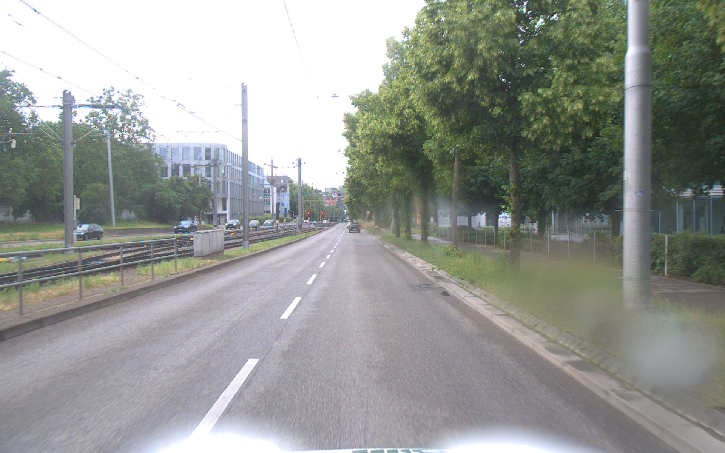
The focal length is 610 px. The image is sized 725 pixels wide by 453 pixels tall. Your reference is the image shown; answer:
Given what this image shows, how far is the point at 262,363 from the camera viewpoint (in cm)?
676

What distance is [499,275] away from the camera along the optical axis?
14.1m

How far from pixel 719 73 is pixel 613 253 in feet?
32.5

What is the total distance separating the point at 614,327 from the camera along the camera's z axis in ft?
24.1

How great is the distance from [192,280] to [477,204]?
1162 inches

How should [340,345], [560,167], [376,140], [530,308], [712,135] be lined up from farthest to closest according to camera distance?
[376,140] > [560,167] > [712,135] > [530,308] > [340,345]

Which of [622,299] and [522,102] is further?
[522,102]

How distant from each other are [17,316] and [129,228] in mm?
66247

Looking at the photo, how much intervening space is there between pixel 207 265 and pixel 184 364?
45.2ft

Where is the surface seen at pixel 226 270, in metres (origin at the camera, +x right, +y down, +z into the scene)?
(-4.64, 1.49, 20.00)

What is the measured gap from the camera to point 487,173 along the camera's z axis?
4031 centimetres

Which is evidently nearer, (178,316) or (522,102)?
(178,316)

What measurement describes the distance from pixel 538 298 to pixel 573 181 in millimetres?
12675

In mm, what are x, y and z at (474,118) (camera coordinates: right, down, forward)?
(2777, -2621, 16041)

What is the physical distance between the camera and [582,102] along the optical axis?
39.1 feet

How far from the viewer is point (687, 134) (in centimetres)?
1448

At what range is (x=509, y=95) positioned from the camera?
14028 mm

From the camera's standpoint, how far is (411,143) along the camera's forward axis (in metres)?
31.0

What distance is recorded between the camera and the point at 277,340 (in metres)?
8.00

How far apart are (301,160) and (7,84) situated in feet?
98.2

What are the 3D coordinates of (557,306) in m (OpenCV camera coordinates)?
(2.99, 1.27, 9.64)

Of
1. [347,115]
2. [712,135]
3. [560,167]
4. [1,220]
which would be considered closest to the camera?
[712,135]

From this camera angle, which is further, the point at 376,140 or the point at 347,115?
the point at 347,115
